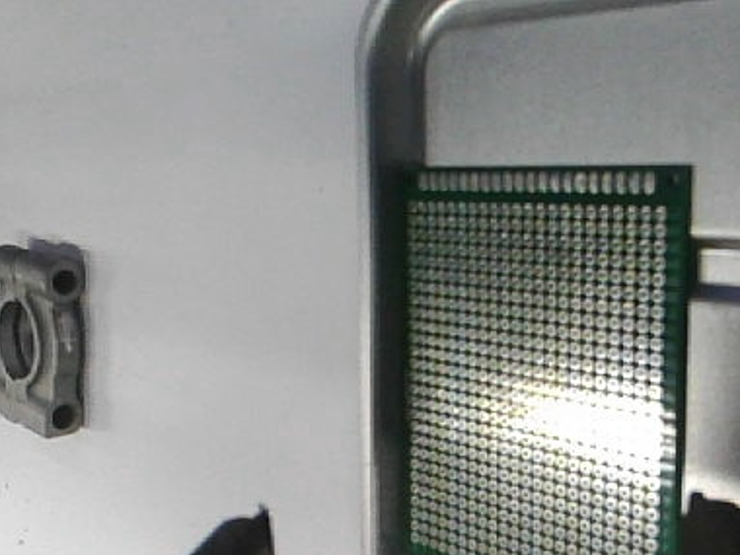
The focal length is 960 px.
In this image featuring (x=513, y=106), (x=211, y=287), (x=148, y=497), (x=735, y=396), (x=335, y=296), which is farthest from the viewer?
(x=148, y=497)

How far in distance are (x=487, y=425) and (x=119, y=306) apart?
13.7 centimetres

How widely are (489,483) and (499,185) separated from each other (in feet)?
0.180

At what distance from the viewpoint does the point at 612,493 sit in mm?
156

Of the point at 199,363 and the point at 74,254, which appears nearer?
the point at 199,363

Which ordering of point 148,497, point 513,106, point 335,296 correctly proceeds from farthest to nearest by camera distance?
point 148,497, point 335,296, point 513,106

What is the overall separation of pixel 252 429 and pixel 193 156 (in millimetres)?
68

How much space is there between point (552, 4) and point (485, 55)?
1.6 cm

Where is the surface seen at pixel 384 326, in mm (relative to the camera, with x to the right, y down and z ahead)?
(3, 9, 186)

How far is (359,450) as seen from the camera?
207 mm

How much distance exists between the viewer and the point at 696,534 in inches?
4.08

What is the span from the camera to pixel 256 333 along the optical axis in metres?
0.230

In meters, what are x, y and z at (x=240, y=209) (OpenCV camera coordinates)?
(-0.030, -0.016, 0.231)

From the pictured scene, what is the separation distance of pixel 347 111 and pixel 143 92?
78 mm

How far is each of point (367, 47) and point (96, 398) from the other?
6.19 inches

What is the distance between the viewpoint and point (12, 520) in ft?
1.124

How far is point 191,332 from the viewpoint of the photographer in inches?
9.86

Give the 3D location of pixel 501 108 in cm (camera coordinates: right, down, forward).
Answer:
(2.3, -3.0, 16.8)

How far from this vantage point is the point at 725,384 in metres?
0.140

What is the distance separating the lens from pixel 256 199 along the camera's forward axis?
226mm

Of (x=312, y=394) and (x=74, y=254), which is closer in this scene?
(x=312, y=394)

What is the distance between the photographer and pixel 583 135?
6.14 inches

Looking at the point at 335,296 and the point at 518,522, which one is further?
the point at 335,296
